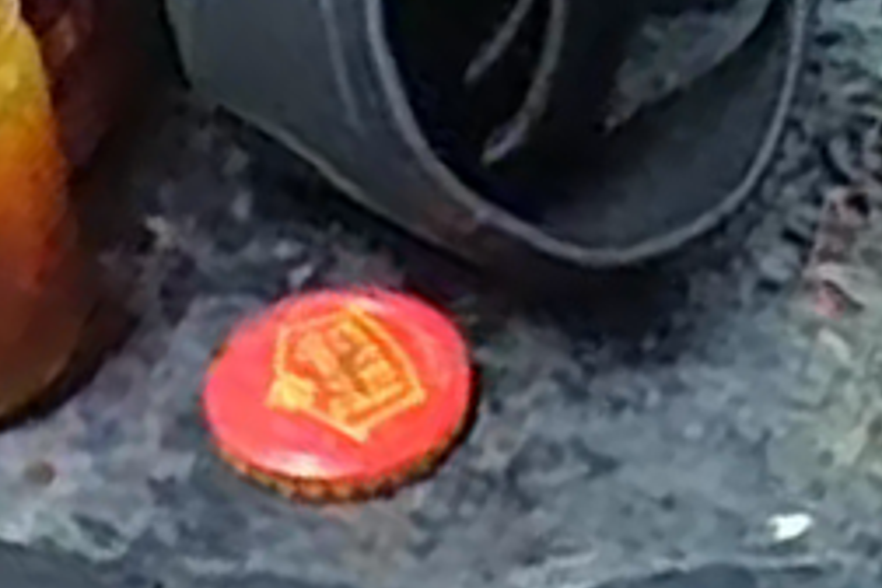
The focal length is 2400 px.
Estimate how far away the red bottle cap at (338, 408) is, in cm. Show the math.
Edge pixels: (200, 393), (475, 393)
Physical size ≈ 6.2 cm
Size in the image = 475 - 200 = 275 px
Distance = focal length · physical size / size in the image = 2400 · 6.2 / 275 = 54.1 cm
